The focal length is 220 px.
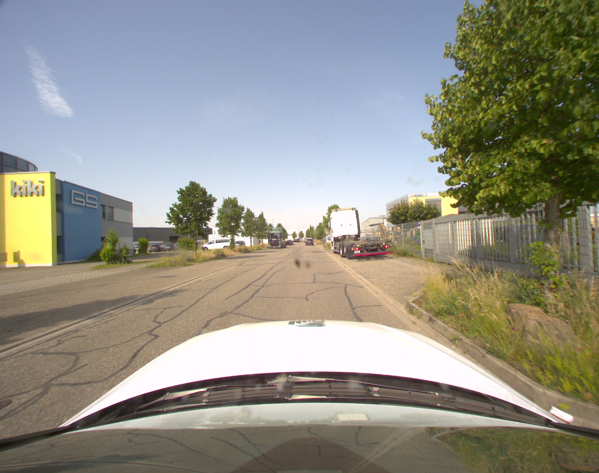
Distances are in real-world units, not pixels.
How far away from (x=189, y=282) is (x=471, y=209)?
8.88 metres

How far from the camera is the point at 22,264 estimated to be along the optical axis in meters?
16.9

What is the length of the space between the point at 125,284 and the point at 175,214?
25.1 ft

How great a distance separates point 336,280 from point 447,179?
521cm

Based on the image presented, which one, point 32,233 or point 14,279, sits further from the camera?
point 32,233

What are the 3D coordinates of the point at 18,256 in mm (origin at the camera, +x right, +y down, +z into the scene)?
(-21525, 1610, 16940)

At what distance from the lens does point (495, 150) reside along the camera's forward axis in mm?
3080

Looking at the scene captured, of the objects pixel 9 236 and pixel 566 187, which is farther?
pixel 9 236

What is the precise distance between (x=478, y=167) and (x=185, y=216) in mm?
16268

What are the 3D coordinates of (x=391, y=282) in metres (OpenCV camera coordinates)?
(2.69, 1.42, 6.87)

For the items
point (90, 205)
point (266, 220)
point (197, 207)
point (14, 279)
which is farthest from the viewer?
point (266, 220)

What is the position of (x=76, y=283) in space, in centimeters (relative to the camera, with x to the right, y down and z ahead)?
(-844, 179, 834)

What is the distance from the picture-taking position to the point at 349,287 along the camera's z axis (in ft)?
21.8

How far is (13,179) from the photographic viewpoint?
55.9 ft

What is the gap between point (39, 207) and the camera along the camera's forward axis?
55.7 feet

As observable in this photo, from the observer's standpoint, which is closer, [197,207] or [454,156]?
[454,156]

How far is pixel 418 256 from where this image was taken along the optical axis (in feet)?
42.0

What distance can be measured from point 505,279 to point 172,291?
8.24 meters

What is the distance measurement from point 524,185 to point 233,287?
6.96m

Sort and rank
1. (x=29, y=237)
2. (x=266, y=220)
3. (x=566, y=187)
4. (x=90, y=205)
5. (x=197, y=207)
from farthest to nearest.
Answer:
1. (x=266, y=220)
2. (x=90, y=205)
3. (x=29, y=237)
4. (x=197, y=207)
5. (x=566, y=187)

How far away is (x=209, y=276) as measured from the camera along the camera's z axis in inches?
378

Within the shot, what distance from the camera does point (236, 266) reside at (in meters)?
13.0

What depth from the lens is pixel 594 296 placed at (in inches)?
113
